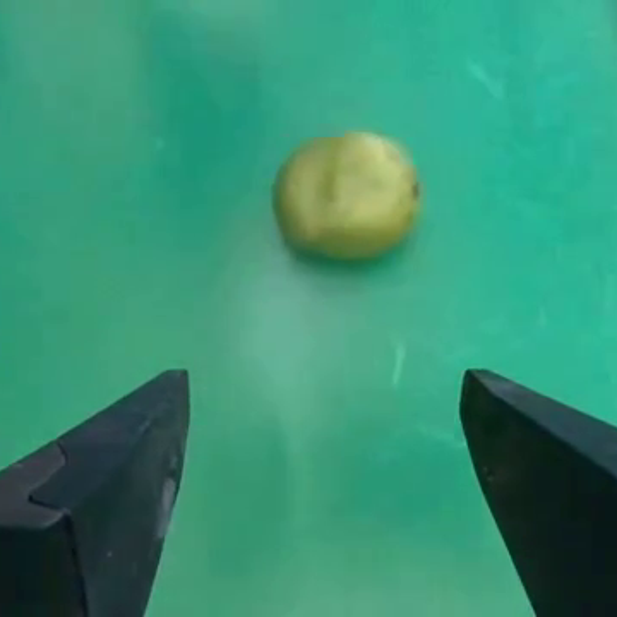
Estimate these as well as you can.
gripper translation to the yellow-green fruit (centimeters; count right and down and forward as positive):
[1.0, -2.6, 10.6]
